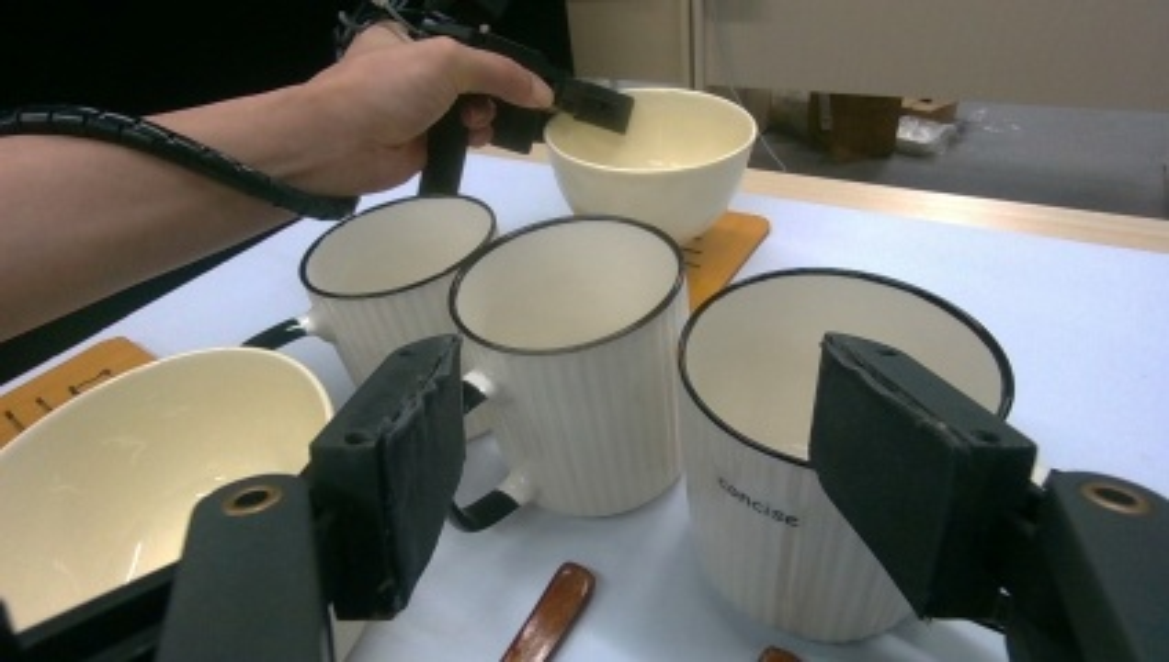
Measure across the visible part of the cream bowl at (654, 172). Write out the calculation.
True span ≈ 12.3 cm
Edge pixels: (546, 125), (740, 181)
Span in the image = √((740 − 546)² + (181 − 125)²) = 202 px
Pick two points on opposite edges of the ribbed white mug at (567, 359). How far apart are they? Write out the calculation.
True span ≈ 12.1 cm
Edge pixels: (566, 219), (570, 514)
Span in the image = √((570 − 566)² + (514 − 219)²) = 295 px
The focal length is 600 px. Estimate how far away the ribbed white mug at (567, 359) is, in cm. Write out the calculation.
Depth = focal length × true span / span in the image = 600 × 12.1 / 295 = 24.6 cm
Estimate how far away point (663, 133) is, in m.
0.396
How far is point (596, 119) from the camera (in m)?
0.373
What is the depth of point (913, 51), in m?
1.388
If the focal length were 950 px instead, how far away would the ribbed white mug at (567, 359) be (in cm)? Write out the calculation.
Depth = focal length × true span / span in the image = 950 × 12.1 / 295 = 39.0 cm
